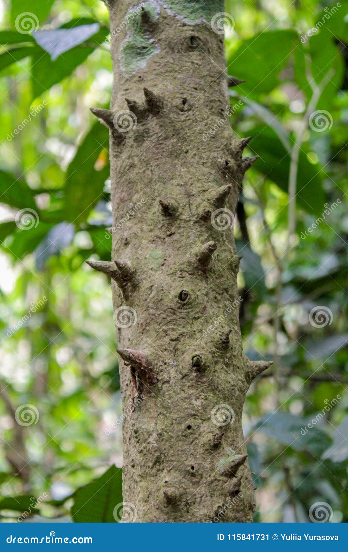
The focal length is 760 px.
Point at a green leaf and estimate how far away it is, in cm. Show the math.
Position in the image: (86, 175)
Opposite edges: (74, 220), (99, 123)
Span in the image = sqrt((99 - 74)^2 + (220 - 123)^2) = 100 px
Physical span ≈ 11.0 cm
Distance from the camera = focal length * physical span / span in the image = 760 * 11.0 / 100 = 83.6 cm
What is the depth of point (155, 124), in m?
0.561
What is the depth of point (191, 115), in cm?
56.4
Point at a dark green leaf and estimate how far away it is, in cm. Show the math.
Position in the image: (98, 498)
Opposite edges: (78, 522), (121, 470)
Span in the image = sqrt((121 - 78)^2 + (522 - 470)^2) = 67 px
Physical span ≈ 6.0 cm
Distance from the camera = focal length * physical span / span in the image = 760 * 6.0 / 67 = 68.1 cm
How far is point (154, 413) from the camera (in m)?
0.509
